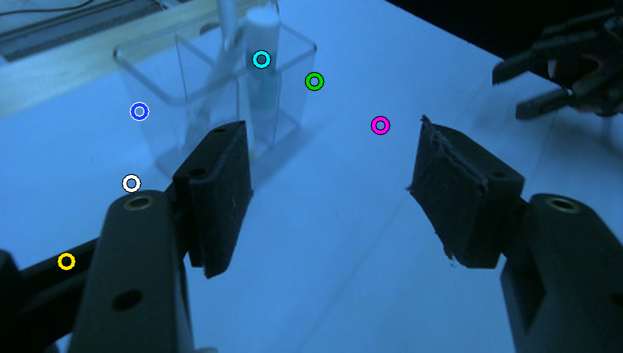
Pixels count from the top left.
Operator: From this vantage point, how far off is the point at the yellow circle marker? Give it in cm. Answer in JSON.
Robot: {"answer_cm": 7.0}
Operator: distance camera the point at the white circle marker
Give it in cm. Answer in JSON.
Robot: {"answer_cm": 24.7}
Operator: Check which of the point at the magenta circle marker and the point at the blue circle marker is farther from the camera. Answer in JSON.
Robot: {"answer": "point at the magenta circle marker"}
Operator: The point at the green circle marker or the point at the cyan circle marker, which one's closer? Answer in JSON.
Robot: {"answer": "point at the cyan circle marker"}
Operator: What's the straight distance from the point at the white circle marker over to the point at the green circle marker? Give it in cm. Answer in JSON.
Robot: {"answer_cm": 21.5}
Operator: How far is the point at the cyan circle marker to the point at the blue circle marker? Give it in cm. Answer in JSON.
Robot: {"answer_cm": 8.7}
